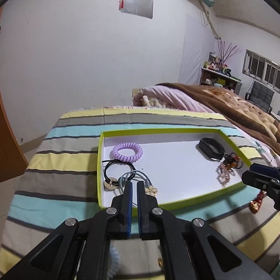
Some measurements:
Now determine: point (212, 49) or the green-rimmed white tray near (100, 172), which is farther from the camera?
Point (212, 49), by depth.
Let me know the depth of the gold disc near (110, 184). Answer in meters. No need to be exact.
It's roughly 0.17 meters from the lens.
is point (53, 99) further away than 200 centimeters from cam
No.
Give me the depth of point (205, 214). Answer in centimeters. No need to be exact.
Estimated at 15 centimeters.
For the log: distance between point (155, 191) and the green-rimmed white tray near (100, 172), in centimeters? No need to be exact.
Best guess: 8 centimeters.
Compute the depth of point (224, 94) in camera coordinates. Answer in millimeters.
It's 1010 millimeters away.
